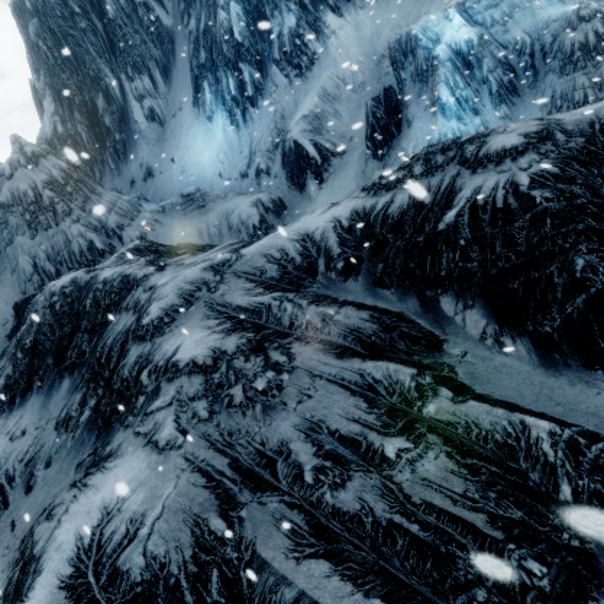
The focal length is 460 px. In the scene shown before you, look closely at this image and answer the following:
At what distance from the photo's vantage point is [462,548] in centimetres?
362

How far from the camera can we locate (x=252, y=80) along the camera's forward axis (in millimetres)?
21128

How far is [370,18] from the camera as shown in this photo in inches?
766

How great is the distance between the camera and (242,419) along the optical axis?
4.92 metres

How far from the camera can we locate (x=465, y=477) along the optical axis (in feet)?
13.2

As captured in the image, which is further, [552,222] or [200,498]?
[552,222]

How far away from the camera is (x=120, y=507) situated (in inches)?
178

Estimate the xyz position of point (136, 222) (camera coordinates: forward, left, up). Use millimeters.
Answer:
(17758, 6677, 3211)

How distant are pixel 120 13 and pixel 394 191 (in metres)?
28.0

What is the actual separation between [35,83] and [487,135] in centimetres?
4238

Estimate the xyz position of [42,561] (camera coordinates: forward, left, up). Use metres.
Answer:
(4.42, 2.58, -2.57)

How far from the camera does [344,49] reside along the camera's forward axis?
63.6ft

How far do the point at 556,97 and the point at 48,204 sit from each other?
16017mm

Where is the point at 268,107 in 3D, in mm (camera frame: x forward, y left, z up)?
(20584, 1594, 8818)

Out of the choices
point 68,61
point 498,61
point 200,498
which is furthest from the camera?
point 68,61

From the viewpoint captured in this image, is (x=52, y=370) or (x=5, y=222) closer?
(x=52, y=370)

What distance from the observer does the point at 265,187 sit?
1981cm

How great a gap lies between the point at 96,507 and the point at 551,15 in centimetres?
1498

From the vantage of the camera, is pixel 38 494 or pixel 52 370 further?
pixel 52 370

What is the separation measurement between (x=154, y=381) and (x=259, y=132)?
17571 mm

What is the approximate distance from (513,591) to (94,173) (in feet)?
102

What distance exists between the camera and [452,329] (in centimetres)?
552

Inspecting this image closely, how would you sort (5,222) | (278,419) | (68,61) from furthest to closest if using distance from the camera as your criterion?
(68,61), (5,222), (278,419)
